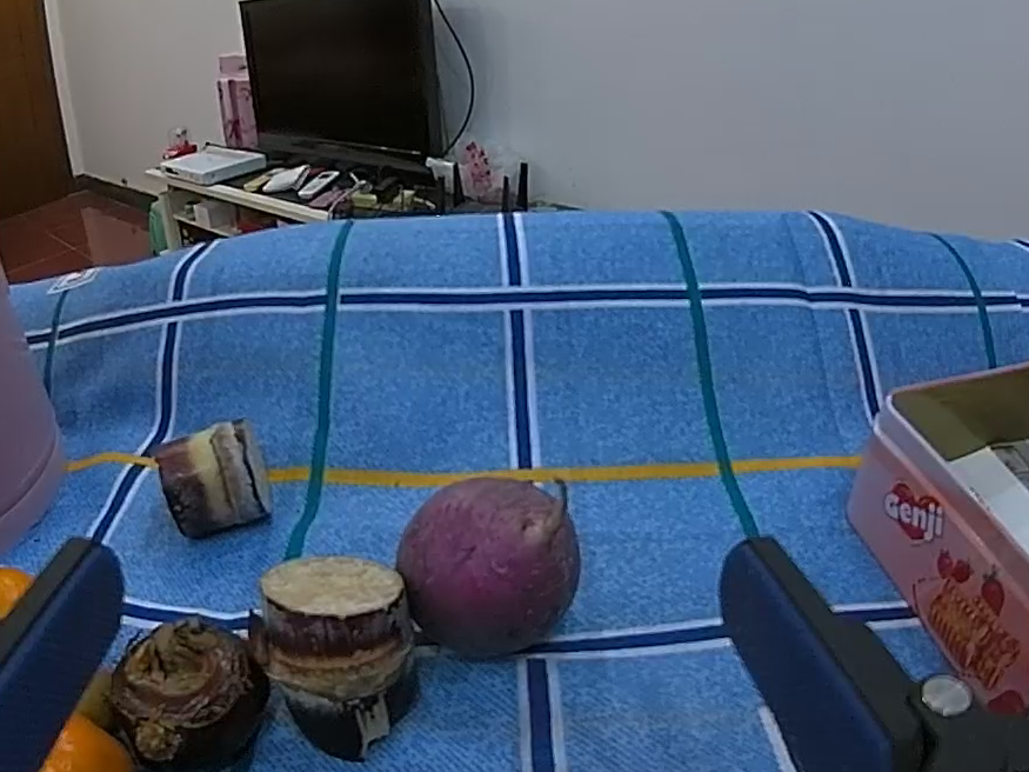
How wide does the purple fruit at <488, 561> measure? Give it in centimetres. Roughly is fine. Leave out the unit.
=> 5
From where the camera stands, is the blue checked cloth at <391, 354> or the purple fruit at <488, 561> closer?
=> purple fruit
